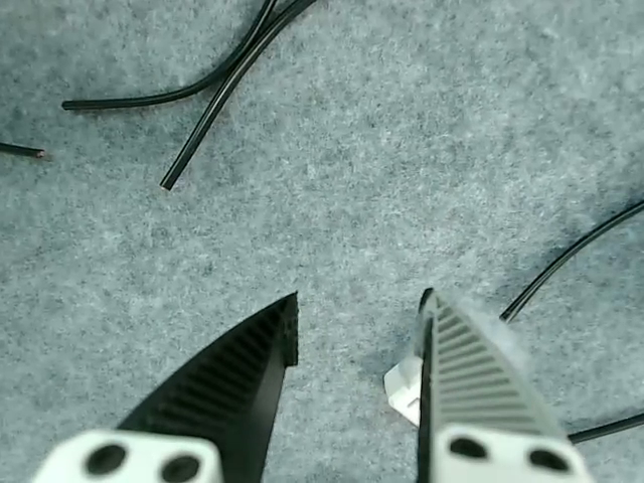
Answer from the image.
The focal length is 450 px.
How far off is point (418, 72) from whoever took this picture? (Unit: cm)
16.9
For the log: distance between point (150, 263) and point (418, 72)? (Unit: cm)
13.7
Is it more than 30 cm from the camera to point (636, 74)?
Nope
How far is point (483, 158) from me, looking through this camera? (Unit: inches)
7.1
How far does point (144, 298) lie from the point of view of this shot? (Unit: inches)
8.3
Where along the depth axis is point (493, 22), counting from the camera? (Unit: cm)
16.2
